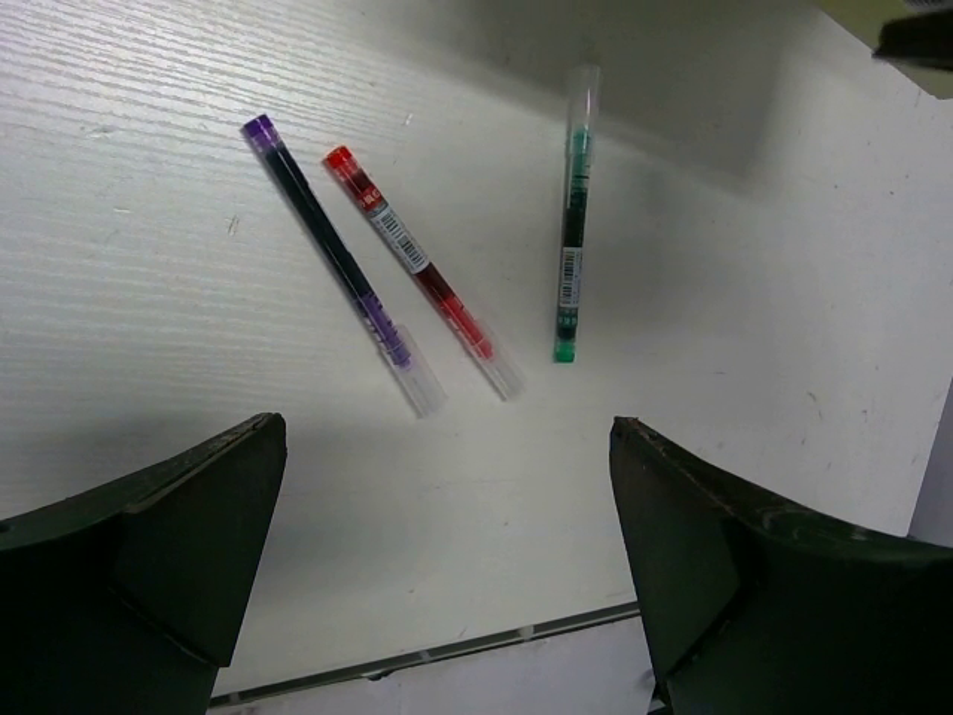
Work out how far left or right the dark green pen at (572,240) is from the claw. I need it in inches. right by 2.2 in
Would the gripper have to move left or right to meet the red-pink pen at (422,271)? left
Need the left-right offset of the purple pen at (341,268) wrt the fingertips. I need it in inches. left by 1.8 in
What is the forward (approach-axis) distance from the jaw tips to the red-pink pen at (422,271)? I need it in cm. 10.7 cm
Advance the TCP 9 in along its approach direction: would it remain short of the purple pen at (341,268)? no
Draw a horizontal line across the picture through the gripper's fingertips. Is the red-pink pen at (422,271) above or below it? above
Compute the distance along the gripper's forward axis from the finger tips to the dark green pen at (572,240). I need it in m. 0.147 m
